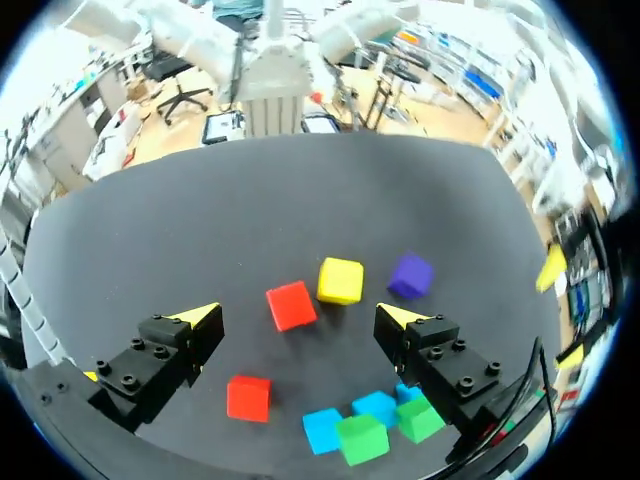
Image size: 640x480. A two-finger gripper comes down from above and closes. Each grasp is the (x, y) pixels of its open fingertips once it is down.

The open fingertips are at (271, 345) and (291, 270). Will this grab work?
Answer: Yes

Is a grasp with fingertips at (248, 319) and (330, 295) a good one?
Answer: No

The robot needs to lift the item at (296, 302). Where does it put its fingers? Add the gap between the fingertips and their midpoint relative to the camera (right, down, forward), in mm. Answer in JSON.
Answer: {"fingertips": [[272, 284], [313, 328]], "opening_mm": 51, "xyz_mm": [-12, 62, 169]}

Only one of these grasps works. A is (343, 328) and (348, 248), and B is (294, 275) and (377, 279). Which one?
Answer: A

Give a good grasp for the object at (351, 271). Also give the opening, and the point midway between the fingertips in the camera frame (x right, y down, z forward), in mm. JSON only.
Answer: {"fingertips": [[301, 258], [370, 312]], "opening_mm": 79, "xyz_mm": [26, 46, 180]}

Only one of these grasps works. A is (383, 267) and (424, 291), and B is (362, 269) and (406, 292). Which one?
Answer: A

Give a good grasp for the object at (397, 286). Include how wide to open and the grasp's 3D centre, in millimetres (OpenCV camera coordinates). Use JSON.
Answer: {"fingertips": [[396, 241], [417, 320]], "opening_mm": 85, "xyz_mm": [100, 47, 188]}

